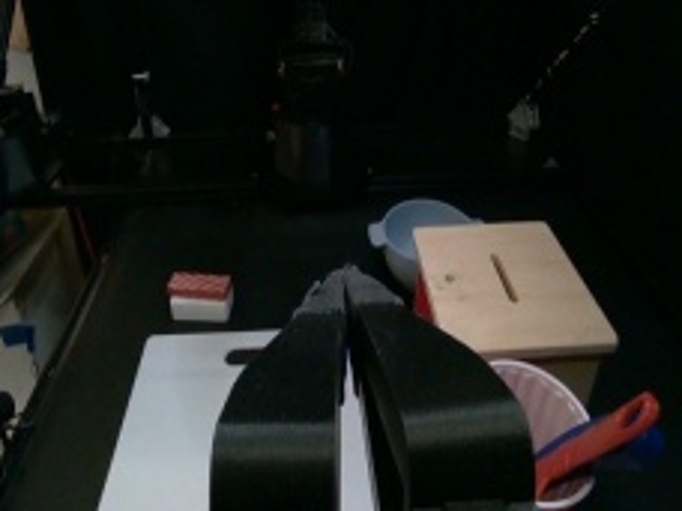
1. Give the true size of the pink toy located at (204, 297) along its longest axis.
About 3.1 inches.
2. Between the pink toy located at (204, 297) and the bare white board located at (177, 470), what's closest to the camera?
the bare white board
